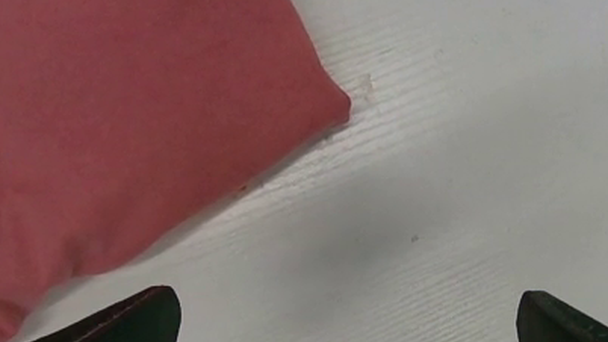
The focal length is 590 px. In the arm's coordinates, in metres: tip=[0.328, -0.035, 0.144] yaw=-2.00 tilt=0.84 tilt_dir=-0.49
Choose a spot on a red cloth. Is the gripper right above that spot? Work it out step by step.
Red cloth: pixel (105, 62)
Spot straight below the gripper: (340, 258)
Error right in the image ≈ -0.089 m
Error up in the image ≈ 0.077 m
Image right, in the arm's axes = (cos(yaw), sin(yaw)) = (cos(-2.00), sin(-2.00)) = (-0.416, -0.909)
Image up, in the arm's axes = (-sin(yaw), cos(yaw)) = (0.909, -0.416)
Move = error right · image right + error up · image up = -0.089 · (-0.416, -0.909) + 0.077 · (0.909, -0.416) = (0.107, 0.049) m
New position = tip + move = (0.328, -0.035) + (0.107, 0.049) = (0.435, 0.014) m
Length of the move = √(0.107² + 0.049²) = 0.118 m
Lined up (within 0.02 m)? 0.118 ≥ 0.02, so no
